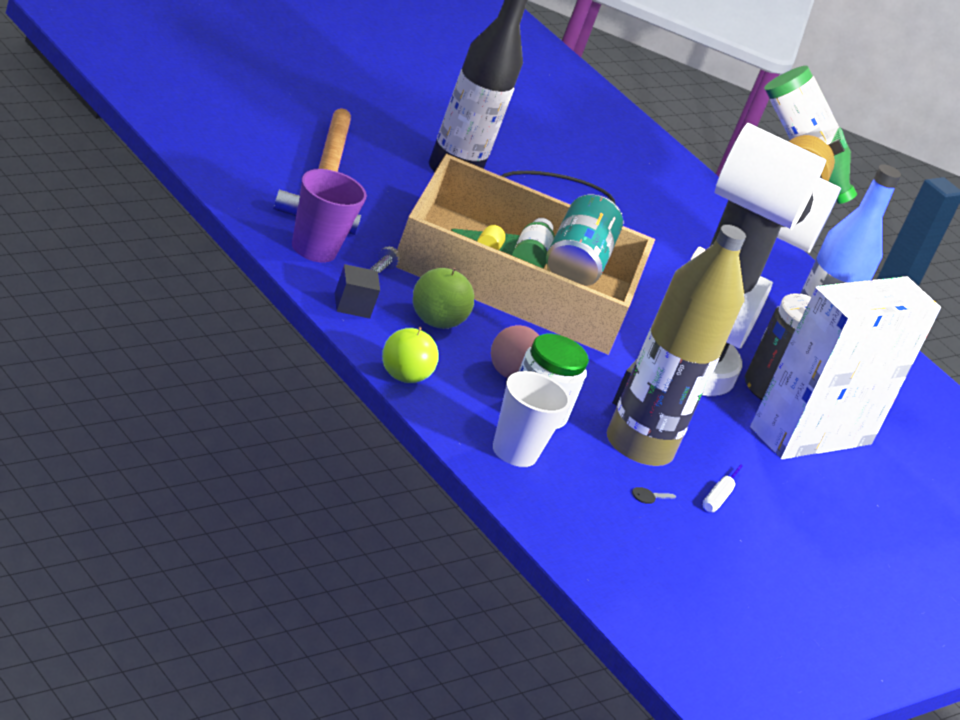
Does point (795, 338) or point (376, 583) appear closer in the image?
point (795, 338)

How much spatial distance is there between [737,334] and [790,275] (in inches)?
16.61

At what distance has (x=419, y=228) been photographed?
10.174 feet

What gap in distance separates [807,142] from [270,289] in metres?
0.775

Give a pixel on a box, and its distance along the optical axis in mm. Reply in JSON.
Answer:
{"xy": [844, 366], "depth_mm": 2998}

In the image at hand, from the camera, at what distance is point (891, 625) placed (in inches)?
111.45

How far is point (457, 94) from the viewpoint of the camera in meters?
3.319

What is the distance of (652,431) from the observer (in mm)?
2917

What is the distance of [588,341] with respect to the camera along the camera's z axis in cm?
312.3

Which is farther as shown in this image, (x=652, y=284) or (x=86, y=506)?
(x=86, y=506)

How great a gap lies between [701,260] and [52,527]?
118.5 centimetres

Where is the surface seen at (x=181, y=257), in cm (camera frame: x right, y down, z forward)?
(-51.7, -17.8, 424.8)

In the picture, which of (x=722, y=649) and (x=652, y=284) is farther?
(x=652, y=284)

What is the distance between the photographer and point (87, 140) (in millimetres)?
4471

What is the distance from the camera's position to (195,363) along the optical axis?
3.999m

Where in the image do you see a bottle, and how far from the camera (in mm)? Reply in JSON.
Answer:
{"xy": [535, 242], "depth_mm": 3117}

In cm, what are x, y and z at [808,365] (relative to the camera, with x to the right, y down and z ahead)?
(40.2, 0.7, 299.8)

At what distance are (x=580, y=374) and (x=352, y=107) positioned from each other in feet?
2.399

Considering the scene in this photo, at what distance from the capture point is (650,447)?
2.929m
